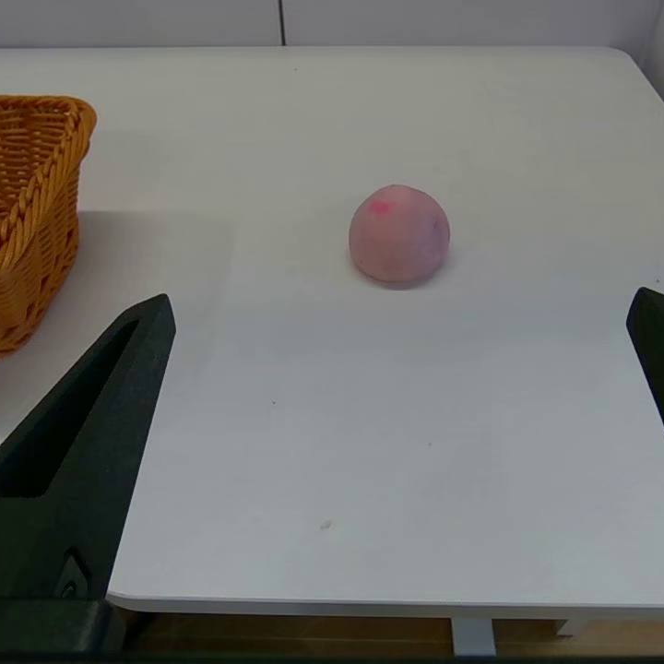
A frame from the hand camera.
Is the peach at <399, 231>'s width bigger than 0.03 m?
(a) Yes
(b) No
a
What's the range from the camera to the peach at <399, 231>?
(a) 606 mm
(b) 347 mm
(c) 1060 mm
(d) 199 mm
b
